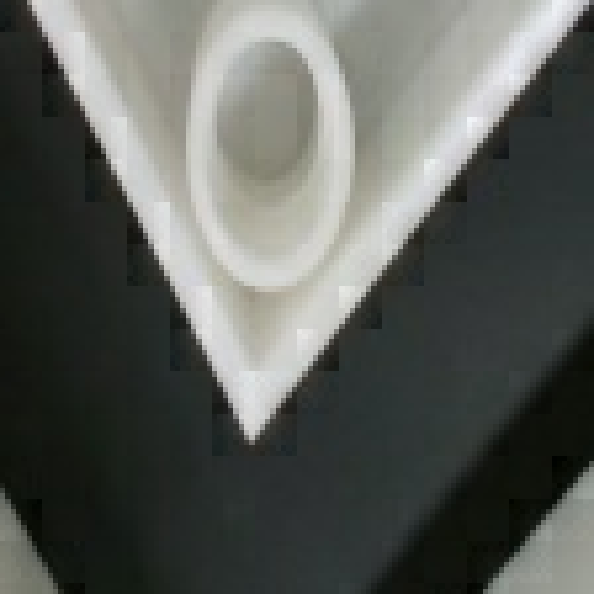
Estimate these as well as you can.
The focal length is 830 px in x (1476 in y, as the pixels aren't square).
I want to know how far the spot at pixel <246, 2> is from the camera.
Somewhere near 167 millimetres.
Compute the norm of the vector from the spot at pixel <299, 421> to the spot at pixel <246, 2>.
Best guess: 65 millimetres.
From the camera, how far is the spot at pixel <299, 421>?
206 millimetres from the camera.
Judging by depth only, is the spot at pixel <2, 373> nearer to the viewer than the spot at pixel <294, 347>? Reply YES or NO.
NO
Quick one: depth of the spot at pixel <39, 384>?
Close to 199 millimetres.
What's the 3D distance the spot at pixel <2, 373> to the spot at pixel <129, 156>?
I'd say 61 millimetres.
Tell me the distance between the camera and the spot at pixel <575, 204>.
Roughly 200 millimetres from the viewpoint.
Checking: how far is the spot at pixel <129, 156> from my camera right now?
The spot at pixel <129, 156> sits about 158 millimetres away.
